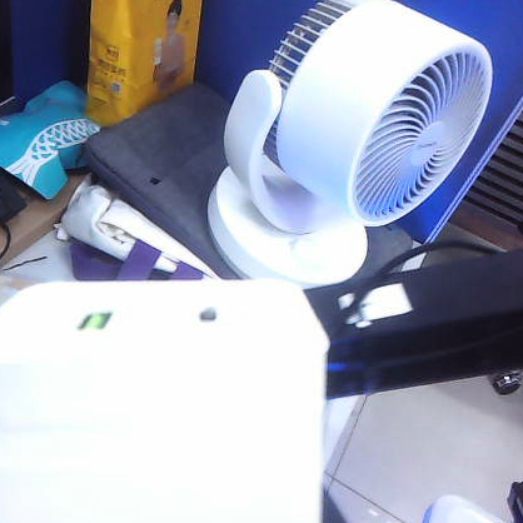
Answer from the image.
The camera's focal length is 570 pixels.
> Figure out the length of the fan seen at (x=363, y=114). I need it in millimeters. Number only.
321
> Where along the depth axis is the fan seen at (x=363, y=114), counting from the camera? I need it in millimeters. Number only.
476
